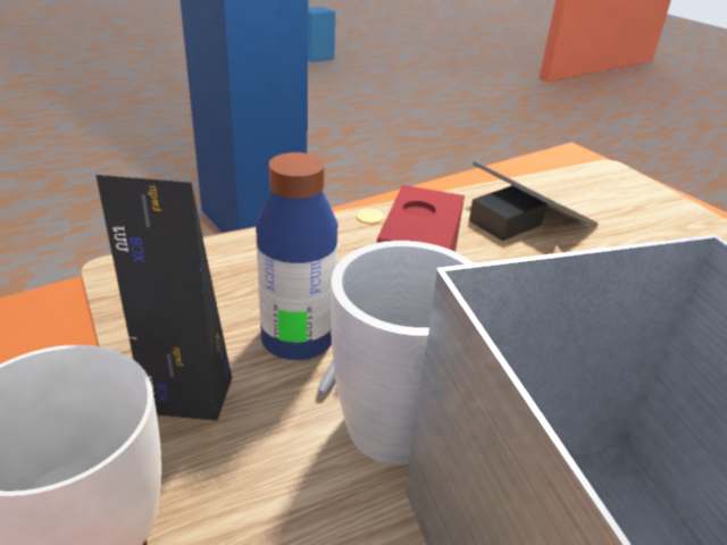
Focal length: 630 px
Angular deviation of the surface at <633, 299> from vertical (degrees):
0 degrees
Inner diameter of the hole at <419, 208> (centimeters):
2.5 centimeters
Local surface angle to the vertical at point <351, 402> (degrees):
8 degrees
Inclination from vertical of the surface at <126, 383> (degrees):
1 degree
